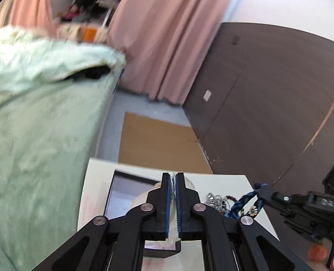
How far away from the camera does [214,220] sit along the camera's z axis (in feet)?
0.207

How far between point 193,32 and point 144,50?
1.675ft

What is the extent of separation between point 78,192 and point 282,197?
300mm

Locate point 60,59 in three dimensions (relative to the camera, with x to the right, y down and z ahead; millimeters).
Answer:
(-477, -339, 493)

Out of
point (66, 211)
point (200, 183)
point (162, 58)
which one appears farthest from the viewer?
point (162, 58)

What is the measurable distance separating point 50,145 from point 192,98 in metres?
1.515

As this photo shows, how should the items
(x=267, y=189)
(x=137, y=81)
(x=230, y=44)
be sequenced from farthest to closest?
(x=137, y=81) > (x=230, y=44) > (x=267, y=189)

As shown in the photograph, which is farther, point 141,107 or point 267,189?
point 141,107

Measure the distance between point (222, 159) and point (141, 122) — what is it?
703 millimetres

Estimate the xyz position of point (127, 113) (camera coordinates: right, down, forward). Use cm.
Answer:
(-34.1, -18.8, 128.0)

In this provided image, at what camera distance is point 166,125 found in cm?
136.2

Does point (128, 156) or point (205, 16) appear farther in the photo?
point (205, 16)

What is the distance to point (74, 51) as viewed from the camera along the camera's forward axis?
60.0cm

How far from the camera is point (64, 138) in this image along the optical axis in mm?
288

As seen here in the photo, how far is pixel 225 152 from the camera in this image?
0.989 metres

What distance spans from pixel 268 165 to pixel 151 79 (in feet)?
4.275

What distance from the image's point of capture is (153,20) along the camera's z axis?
1128 mm

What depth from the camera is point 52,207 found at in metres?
0.169

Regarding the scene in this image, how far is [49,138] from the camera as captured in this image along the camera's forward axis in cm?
26.5

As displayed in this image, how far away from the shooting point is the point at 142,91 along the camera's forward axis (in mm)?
1588

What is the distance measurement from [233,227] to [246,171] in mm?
853

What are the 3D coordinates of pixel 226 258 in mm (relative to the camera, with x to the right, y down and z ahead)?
(22, 46, 40)

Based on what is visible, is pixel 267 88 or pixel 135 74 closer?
pixel 267 88
